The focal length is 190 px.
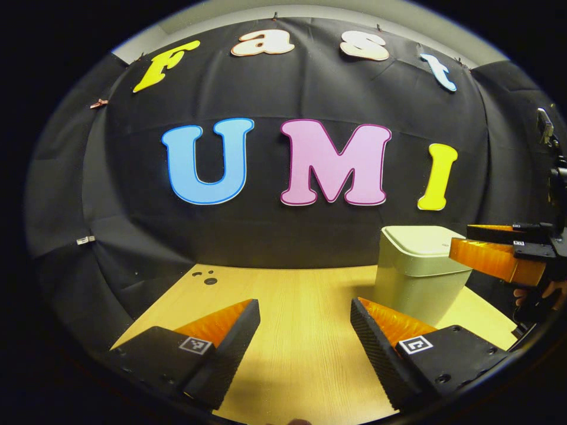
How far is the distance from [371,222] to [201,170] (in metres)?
0.624

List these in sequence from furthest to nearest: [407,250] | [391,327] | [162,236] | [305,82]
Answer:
[162,236]
[305,82]
[407,250]
[391,327]

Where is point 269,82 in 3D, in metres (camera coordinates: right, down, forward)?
(-0.059, -0.473, 0.470)

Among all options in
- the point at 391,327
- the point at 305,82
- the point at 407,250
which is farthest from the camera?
the point at 305,82

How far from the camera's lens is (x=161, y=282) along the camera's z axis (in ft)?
2.311

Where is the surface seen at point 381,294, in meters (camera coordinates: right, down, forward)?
(0.236, 0.228, 0.375)

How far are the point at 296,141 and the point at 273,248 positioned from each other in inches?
16.77

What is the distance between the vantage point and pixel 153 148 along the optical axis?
1.739 ft

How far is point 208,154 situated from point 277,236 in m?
0.391

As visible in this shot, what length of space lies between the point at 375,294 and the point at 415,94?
2.750 feet

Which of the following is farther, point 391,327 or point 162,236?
point 162,236

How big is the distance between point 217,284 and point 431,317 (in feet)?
2.269

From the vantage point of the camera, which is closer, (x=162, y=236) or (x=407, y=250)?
(x=407, y=250)

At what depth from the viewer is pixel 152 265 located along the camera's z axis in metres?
0.687

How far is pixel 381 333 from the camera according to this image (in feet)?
0.252

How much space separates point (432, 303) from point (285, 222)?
514 millimetres

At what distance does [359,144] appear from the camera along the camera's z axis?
1.764ft

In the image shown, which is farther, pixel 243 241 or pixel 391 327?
pixel 243 241

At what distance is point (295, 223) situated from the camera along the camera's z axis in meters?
0.635

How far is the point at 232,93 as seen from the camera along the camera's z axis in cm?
48.1

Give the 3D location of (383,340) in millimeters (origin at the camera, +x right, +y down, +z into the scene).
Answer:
(53, 80, 70)

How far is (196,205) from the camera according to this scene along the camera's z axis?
0.611 m

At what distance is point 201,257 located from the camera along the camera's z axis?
2.302ft
